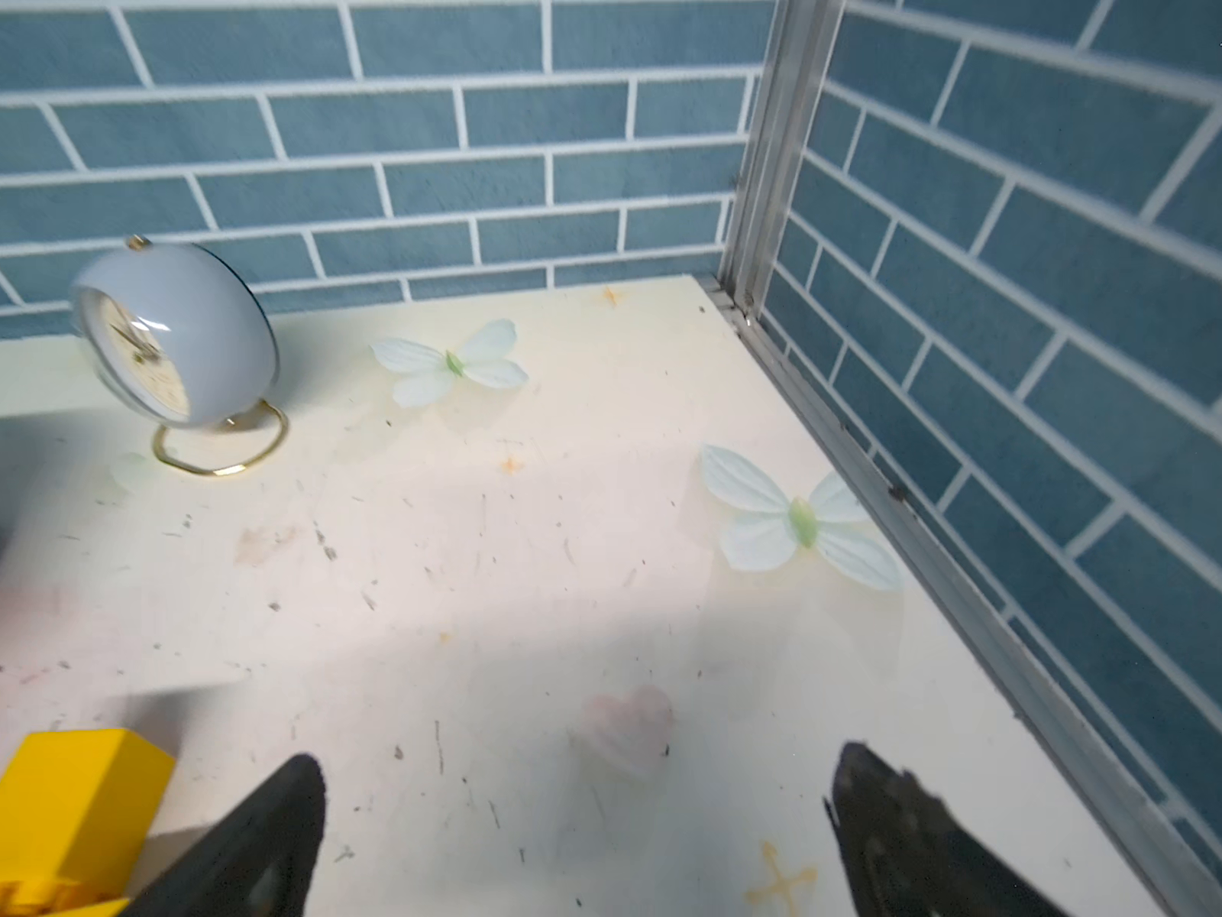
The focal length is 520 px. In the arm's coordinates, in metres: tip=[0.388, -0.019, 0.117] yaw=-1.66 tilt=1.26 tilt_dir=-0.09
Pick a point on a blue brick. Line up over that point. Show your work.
Blue brick: pixel (1180, 322)
Where the gripper would land: (565, 893)
Error right in the image ≈ 0.243 m
Error up in the image ≈ 0.152 m
Image right, in the arm's axes = (cos(yaw), sin(yaw)) = (cos(-1.66), sin(-1.66)) = (-0.089, -0.996)
Image up, in the arm's axes = (-sin(yaw), cos(yaw)) = (0.996, -0.089)
Move = error right × image right + error up × image up = 0.243 × (-0.089, -0.996) + 0.152 × (0.996, -0.089) = (0.130, -0.256) m
Goal = tip + move = (0.388, -0.019) + (0.130, -0.256) = (0.518, -0.275) m
Length of the move = √(0.130² + (-0.256)²) = 0.287 m
Already lined up (within 0.02 m)? 0.287 ≥ 0.02, so no
